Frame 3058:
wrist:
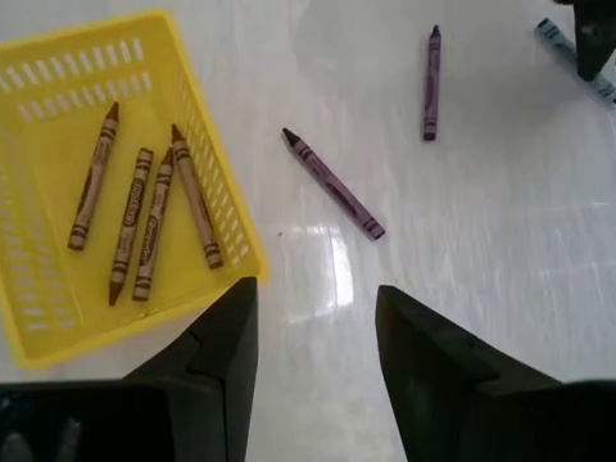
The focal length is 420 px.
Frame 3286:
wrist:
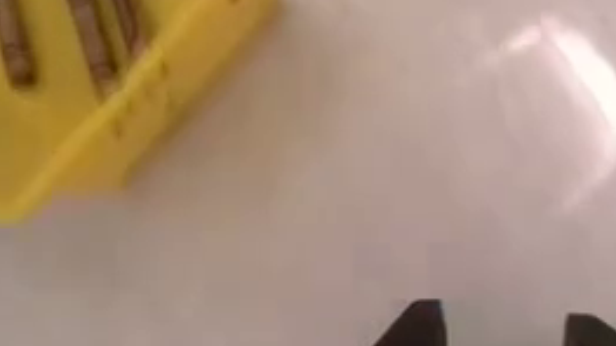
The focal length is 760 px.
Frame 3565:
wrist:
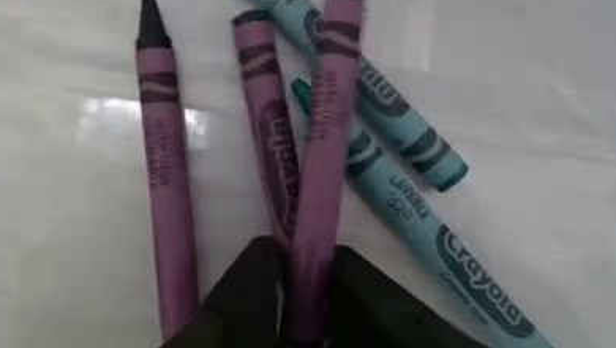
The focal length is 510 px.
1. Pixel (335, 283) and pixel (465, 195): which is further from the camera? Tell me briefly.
That's pixel (465, 195).
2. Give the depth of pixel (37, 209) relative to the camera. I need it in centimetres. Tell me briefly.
Somewhere near 10.8 centimeters.
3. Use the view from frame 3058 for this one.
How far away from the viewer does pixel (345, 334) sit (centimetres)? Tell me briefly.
Looks like 25.3 centimeters.
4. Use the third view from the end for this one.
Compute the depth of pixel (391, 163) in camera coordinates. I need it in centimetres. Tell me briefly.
28.8 centimeters or so.
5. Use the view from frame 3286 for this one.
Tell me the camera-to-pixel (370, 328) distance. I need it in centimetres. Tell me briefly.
24.0 centimeters.
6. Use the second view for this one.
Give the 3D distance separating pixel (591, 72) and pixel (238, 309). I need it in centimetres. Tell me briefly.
My estimate is 13.8 centimeters.
